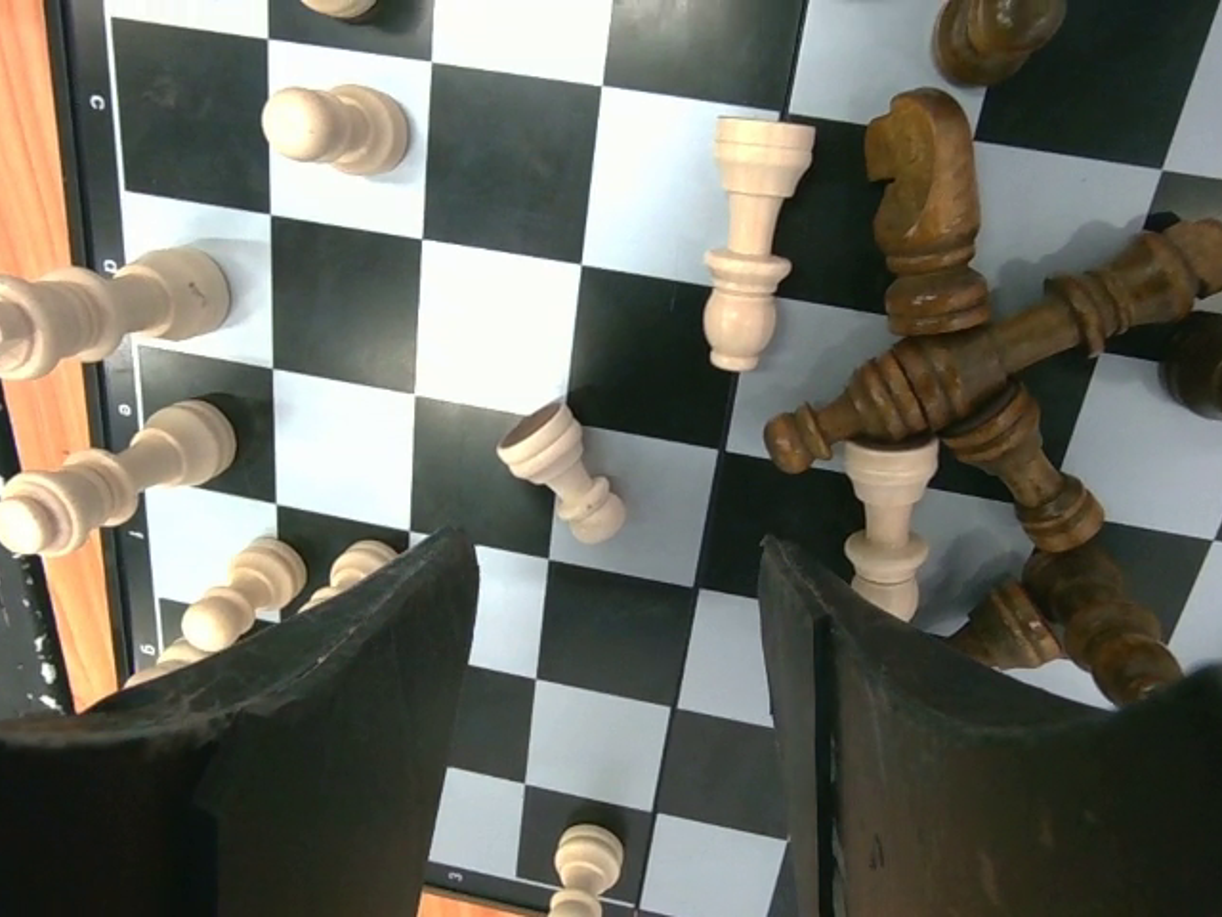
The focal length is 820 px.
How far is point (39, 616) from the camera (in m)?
0.23
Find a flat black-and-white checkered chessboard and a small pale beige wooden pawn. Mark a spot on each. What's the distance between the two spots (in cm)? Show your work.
Flat black-and-white checkered chessboard: at (505, 182), depth ≈ 15.2 cm
Small pale beige wooden pawn: at (562, 470), depth ≈ 15.7 cm
Offset in the image plane ≈ 5.5 cm
Depth offset = 15.7 − 15.2 = 0.5 cm
Total distance = √(offset in the image plane² + depth offset²) = √(5.5² + 0.5²) = 5.5 cm
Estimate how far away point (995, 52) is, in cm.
11.7
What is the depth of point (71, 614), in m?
0.23
